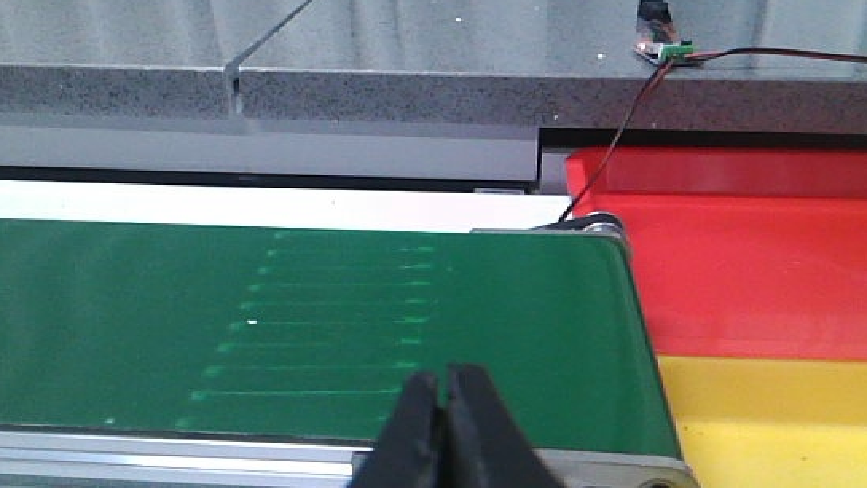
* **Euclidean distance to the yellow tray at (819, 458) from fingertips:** 29.4cm
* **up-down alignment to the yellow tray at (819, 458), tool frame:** 15.1cm down
